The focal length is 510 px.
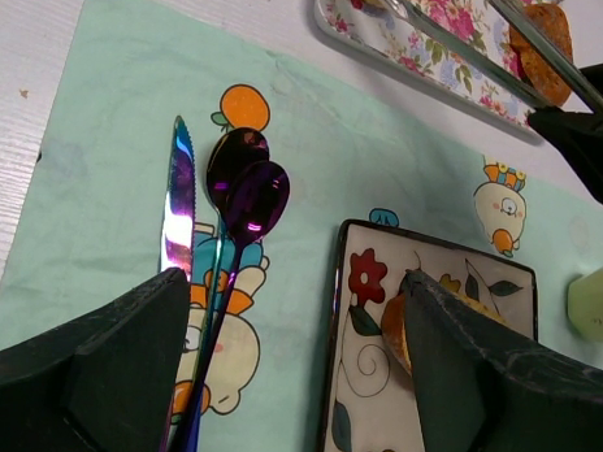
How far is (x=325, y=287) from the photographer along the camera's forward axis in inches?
13.87

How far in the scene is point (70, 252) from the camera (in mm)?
275

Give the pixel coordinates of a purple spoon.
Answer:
[246,196]

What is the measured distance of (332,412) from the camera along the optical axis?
0.32 metres

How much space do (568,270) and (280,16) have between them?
368 millimetres

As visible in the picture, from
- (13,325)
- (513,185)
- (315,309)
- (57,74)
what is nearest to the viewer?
(13,325)

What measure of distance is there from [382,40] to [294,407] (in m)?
0.29

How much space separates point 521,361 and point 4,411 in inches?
2.89

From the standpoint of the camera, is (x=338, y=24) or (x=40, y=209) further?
(x=338, y=24)

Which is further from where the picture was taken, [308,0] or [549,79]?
[549,79]

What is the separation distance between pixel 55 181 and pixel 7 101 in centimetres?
4.7

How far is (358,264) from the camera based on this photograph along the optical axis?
0.35m

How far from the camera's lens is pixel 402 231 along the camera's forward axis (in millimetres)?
373

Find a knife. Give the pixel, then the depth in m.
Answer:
[177,201], 0.308 m

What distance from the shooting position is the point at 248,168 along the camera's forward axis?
31.1cm

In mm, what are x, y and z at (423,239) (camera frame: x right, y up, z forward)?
(91, -10, 381)

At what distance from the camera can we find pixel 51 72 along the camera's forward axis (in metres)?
0.28

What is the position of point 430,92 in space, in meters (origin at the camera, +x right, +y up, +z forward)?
(0.111, 0.114, 0.434)

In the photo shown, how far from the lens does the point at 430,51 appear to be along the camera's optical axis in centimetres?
43.6
